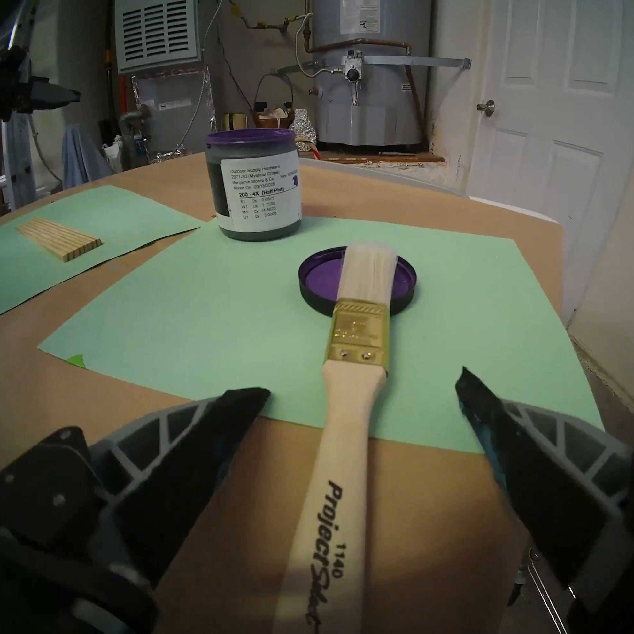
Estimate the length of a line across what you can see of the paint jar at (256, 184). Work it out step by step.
Real size ≈ 6.8 cm
Endpoints: (211, 188), (299, 181)
Apparent size = √((299 − 211)² + (188 − 181)²) = 88 px
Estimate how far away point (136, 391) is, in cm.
12.3
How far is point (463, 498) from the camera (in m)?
0.095
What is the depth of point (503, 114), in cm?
118.8
